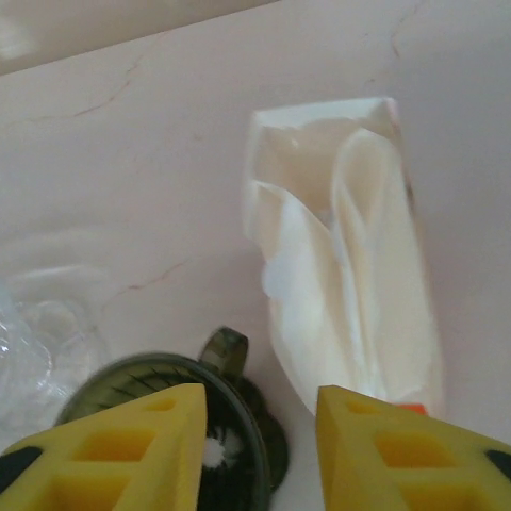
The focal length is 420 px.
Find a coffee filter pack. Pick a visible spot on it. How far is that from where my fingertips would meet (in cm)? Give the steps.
Where the fingertips would meet: pixel (261, 405), depth ≈ 9.4 cm
Coffee filter pack: pixel (343, 265), depth ≈ 15.5 cm
Forward = object depth - fingertip depth = 15.5 - 9.4 = 6.1 cm
Right of the fingertips ≈ 3.1 cm
Down from the fingertips ≈ -3.0 cm
Total distance = sqrt(forward^2 + right^2 + down^2) = sqrt(6.1^2 + 3.1^2 + (-3.0)^2) = 7.5 cm
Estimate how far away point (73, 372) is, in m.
0.288
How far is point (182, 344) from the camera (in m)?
0.276
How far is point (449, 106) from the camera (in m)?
0.278
